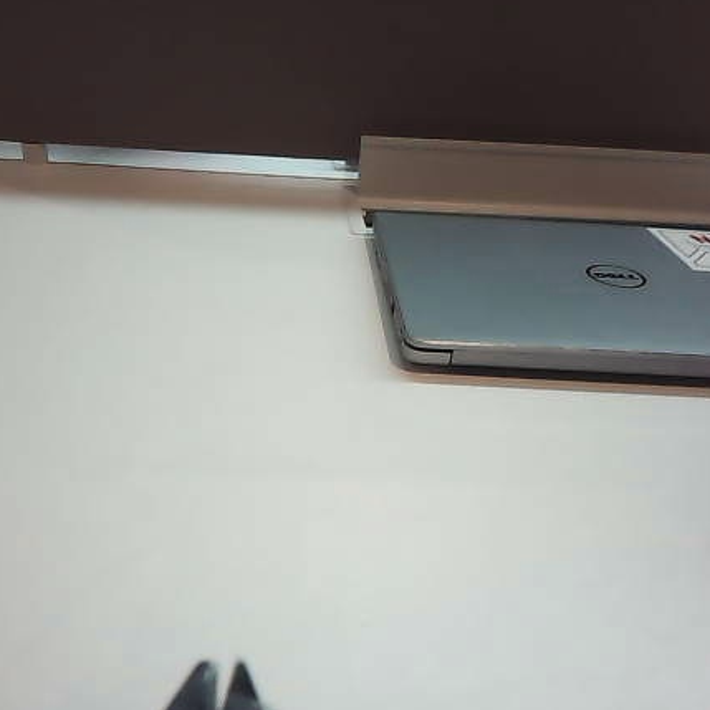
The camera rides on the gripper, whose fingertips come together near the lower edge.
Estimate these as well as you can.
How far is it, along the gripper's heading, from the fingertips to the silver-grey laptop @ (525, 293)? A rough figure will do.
Roughly 16 inches.
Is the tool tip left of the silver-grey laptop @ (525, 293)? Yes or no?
Yes.
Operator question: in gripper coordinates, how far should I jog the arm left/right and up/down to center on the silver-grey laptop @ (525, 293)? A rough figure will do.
Right 6 inches; down 4 inches.
